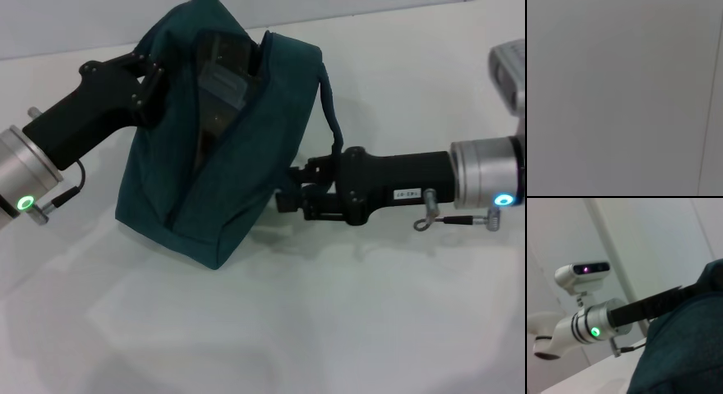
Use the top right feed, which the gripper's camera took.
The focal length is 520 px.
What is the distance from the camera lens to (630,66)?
525mm

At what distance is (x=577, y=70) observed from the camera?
465mm

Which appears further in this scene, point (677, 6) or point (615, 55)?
point (677, 6)

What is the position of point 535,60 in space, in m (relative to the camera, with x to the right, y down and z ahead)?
(-0.073, -0.031, 0.425)

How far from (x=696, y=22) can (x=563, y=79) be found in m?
0.23

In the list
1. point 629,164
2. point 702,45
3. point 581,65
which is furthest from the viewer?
point 702,45

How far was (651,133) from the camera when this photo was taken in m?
0.57

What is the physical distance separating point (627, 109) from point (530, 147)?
0.427ft

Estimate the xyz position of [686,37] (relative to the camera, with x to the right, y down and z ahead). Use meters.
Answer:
(0.073, -0.071, 0.604)

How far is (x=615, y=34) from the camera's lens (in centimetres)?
50.1

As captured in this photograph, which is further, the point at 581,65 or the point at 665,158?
the point at 665,158

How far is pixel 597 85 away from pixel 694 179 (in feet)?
0.76

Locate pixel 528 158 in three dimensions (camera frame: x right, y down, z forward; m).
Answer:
(-0.079, 0.050, 0.434)

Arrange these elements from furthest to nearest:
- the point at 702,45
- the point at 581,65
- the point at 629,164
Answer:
1. the point at 702,45
2. the point at 629,164
3. the point at 581,65

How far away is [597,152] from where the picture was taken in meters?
0.50

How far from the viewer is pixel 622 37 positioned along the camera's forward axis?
510 mm

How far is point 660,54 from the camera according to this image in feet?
1.86

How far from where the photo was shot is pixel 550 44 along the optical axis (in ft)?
1.43

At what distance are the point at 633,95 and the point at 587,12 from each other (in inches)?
4.43

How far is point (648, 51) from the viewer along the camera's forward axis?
0.55m

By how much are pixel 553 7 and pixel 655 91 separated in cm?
17.6

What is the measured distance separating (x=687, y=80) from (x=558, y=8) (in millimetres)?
230

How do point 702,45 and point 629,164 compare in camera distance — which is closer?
point 629,164
